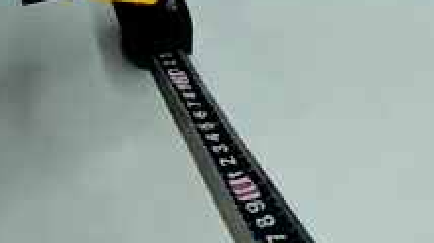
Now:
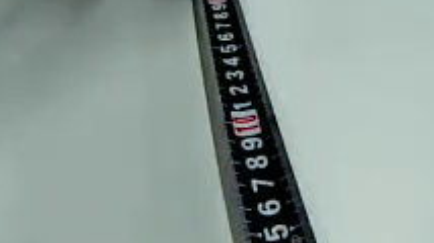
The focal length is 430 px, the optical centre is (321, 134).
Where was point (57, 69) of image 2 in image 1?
[38, 163]
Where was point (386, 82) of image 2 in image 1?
[351, 126]
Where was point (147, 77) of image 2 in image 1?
[133, 159]
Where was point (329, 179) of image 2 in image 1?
[328, 219]
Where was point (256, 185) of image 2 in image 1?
[271, 240]
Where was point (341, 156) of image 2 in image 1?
[333, 198]
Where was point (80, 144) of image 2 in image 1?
[86, 232]
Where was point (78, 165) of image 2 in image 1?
out of view
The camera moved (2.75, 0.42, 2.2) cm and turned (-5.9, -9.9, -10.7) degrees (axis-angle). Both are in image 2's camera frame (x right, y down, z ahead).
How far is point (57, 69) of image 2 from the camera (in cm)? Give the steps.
Match in image 1: (38, 163)
Lens distortion: too large to triangulate
Estimated depth ~ 20.9 cm
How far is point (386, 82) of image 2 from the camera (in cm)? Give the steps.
Match in image 1: (351, 126)
Lens distortion: small
With the camera's turn undone = (351, 126) rotated by (5.9, 9.9, 10.7) degrees = (433, 94)
Parallax in x = 433 - 386 = 47 px
Pixels from centre = 433 - 321 = 112 px
Depth = (focal length * move right - pixels from centre * move ahead) / parallax = (430 * 2.75 - 112 * 2.2) / 47 = (1182.5 - 246.4) / 47 = 936.1 / 47 = 19.9 cm
